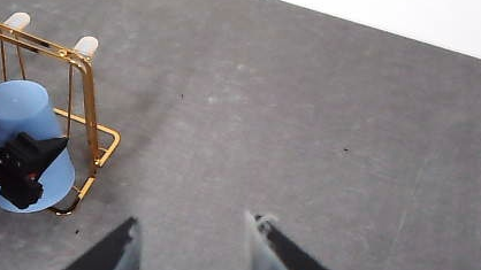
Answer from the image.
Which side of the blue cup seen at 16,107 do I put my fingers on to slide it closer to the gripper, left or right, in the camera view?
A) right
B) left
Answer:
B
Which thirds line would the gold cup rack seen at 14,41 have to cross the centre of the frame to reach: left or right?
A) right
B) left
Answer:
A
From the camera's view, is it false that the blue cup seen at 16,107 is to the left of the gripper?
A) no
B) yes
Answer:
A
